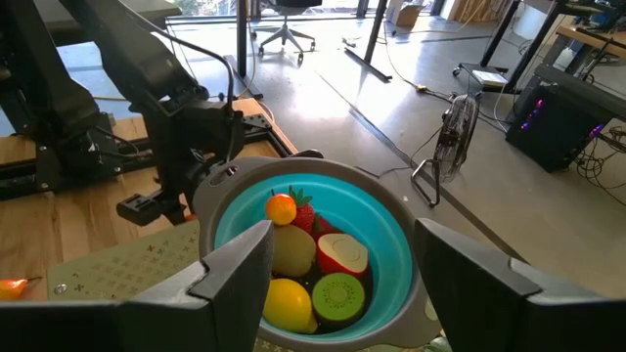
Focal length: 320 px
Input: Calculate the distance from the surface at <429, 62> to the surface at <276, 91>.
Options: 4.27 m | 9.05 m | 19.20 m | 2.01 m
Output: 2.01 m
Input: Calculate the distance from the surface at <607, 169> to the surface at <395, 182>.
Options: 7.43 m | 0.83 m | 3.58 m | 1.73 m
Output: 1.73 m
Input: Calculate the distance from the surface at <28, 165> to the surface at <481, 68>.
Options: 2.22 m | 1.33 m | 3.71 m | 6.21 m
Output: 3.71 m
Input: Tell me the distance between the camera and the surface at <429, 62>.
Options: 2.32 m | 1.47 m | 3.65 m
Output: 3.65 m
